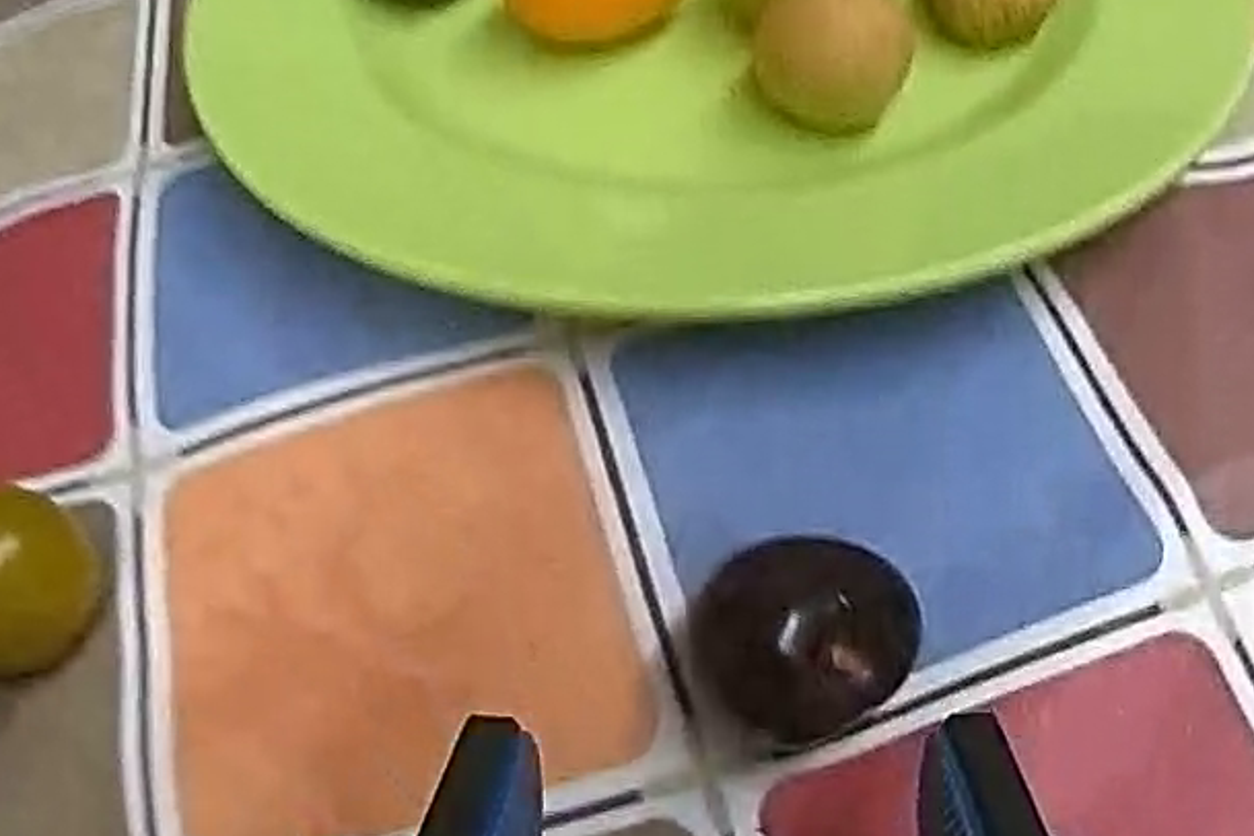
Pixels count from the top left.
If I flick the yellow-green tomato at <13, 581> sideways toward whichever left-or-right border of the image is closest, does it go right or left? left
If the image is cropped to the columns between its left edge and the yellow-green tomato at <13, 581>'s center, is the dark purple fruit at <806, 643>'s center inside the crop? no
